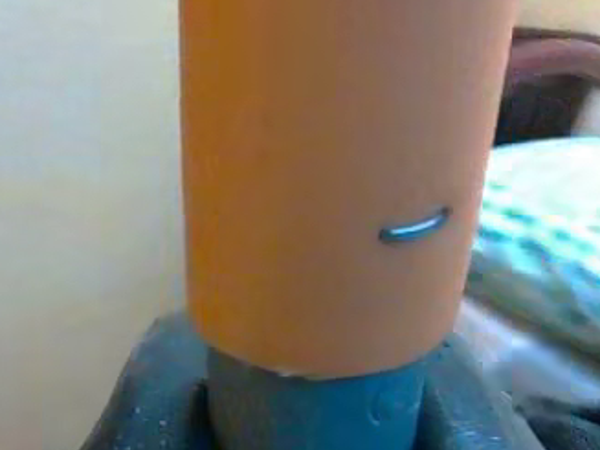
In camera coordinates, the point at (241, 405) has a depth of 62 millimetres.
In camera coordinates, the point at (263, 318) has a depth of 58 millimetres.
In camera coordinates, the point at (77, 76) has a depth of 678 millimetres.
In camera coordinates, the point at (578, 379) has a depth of 684 millimetres.
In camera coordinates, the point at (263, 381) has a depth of 60 millimetres.
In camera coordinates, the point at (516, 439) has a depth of 66 millimetres.
